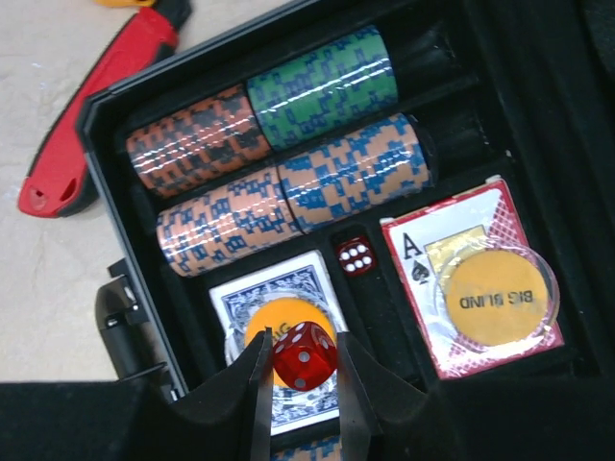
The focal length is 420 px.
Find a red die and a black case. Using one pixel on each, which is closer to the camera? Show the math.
Red die: pixel (304, 359), depth: about 12.8 cm
Black case: pixel (522, 82), depth: about 18.5 cm
Depths: 12.8 < 18.5
Answer: red die
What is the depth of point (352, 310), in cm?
22.7
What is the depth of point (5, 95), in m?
0.267
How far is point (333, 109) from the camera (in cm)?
20.2
